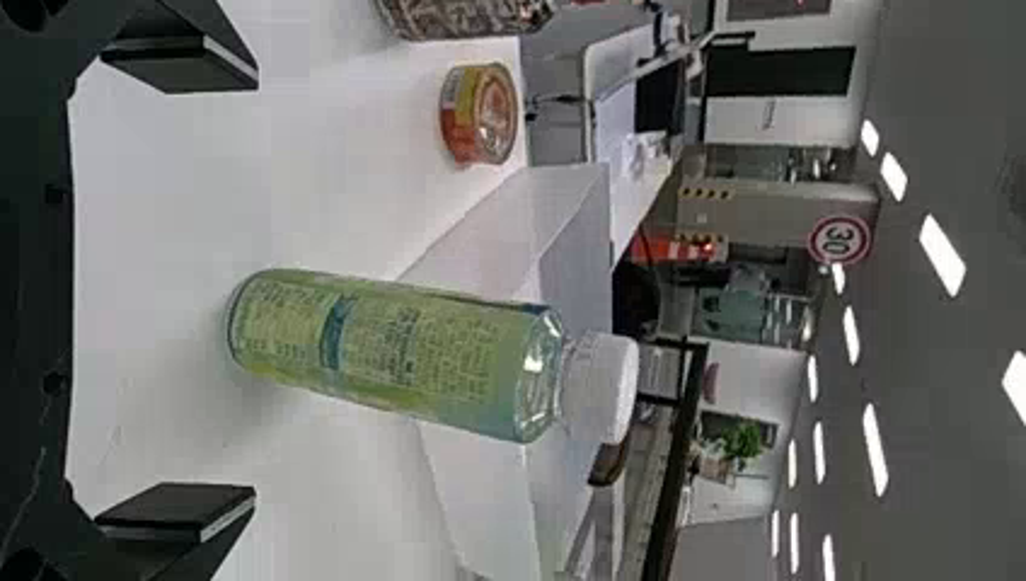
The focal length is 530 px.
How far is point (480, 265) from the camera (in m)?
0.353
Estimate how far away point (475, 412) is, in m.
0.193
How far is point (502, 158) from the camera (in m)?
0.418
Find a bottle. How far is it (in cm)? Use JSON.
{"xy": [465, 361], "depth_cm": 19.0}
